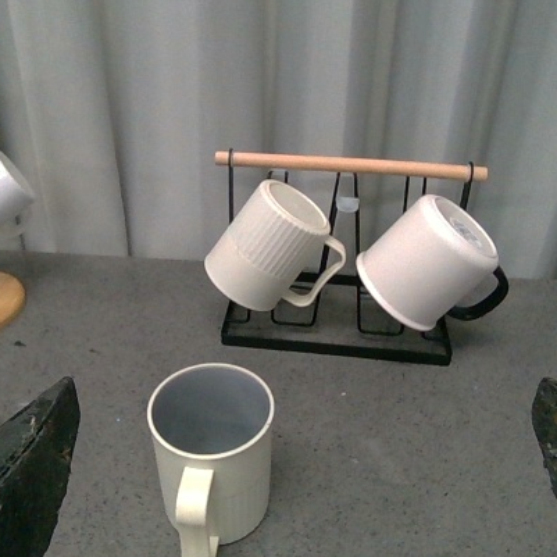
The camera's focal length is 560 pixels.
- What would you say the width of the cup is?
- 72 mm.
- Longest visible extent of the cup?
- 121 mm.
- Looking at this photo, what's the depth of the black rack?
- 576 mm.
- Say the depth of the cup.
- 322 mm.
